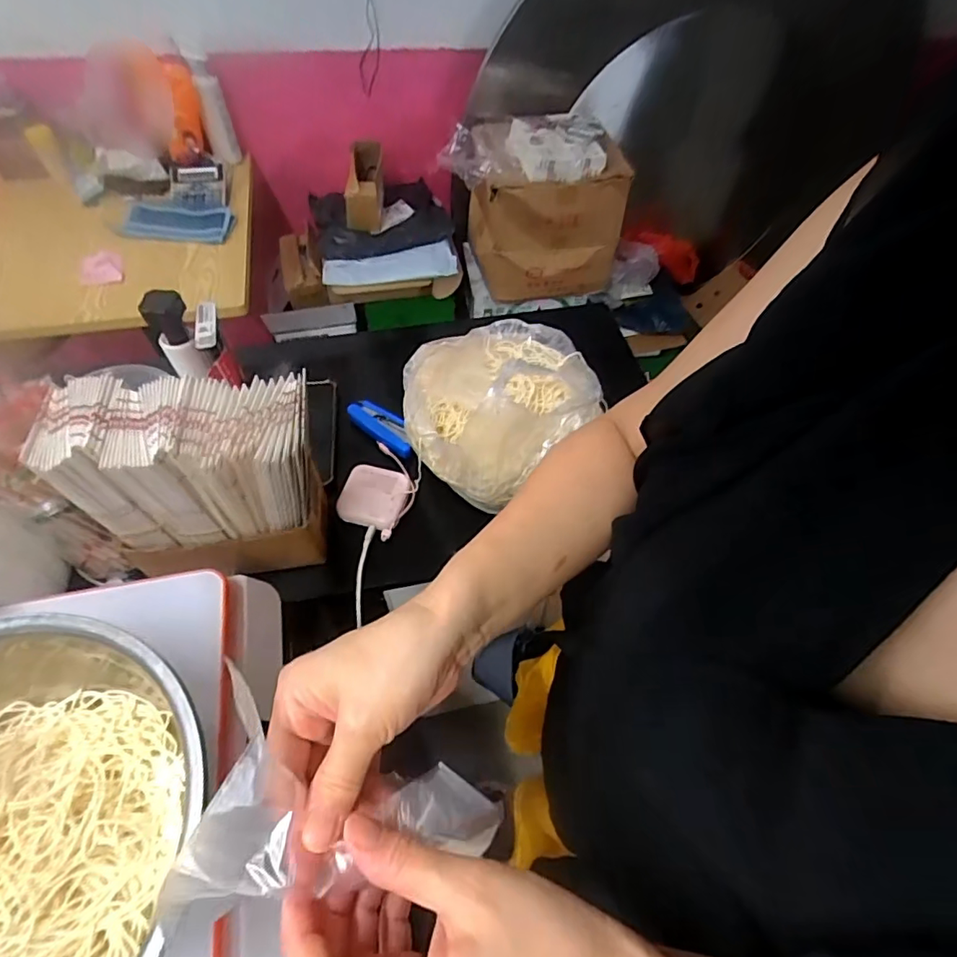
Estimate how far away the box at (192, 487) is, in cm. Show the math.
Opposite edges: (22, 464), (316, 464)
Physical size ≈ 27.4 cm
Size in the image = 316 − 22 = 294 px
Focal length ≈ 540 px
Distance from the camera = focal length × physical size ÷ size in the image = 540 × 27.4 ÷ 294 = 50.3 cm
